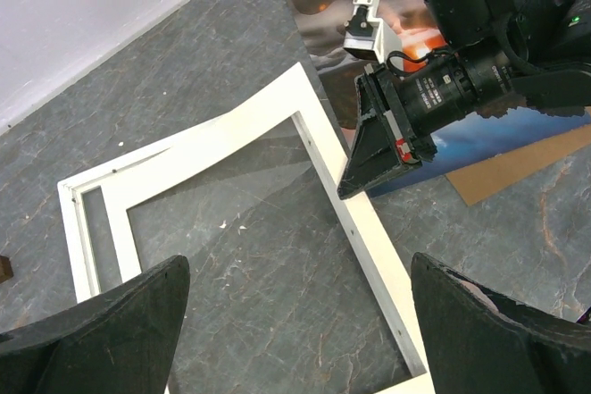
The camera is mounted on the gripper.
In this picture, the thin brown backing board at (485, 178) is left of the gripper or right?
right

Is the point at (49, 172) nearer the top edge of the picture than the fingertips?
yes

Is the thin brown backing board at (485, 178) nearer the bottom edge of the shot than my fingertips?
no

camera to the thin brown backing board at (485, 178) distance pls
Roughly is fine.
18 in

